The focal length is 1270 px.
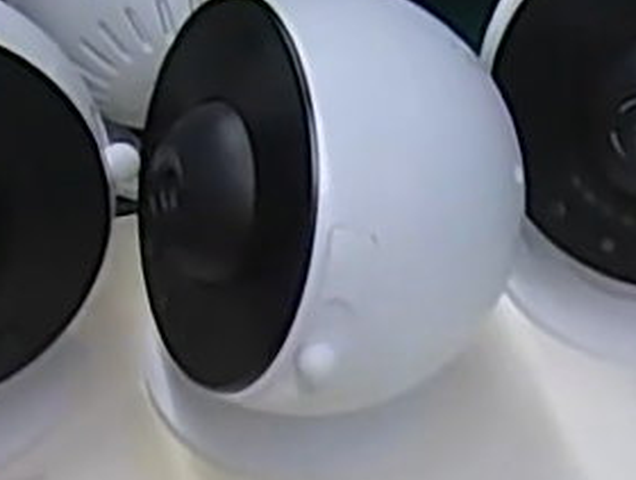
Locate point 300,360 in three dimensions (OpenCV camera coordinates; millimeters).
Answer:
(-4, 27, 281)

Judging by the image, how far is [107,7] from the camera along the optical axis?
1.144ft

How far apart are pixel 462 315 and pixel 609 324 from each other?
0.10 meters

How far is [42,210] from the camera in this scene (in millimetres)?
311

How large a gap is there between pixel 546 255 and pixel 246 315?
0.416 ft

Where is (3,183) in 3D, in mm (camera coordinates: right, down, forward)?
(-74, -13, 299)

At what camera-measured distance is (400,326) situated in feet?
0.95

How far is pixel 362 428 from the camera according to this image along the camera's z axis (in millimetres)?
354

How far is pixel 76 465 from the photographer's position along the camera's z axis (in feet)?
1.14

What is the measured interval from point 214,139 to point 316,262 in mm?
49

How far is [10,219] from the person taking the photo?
0.31m

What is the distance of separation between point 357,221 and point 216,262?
0.05 metres

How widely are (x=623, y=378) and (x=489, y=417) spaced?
0.153 feet

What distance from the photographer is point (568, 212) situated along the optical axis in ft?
1.17

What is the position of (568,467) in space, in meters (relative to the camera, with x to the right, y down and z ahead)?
(0.070, 0.063, 0.355)

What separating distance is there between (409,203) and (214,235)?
5.3 cm

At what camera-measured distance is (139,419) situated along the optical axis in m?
0.35

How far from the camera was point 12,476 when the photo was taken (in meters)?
0.34
